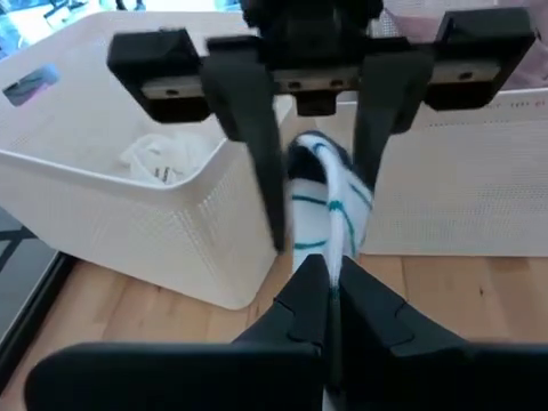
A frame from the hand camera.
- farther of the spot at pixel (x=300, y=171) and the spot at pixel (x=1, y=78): the spot at pixel (x=1, y=78)
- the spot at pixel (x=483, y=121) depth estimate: 10.4 inches
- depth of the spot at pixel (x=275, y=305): 2.9 inches
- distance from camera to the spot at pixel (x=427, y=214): 14.0 inches
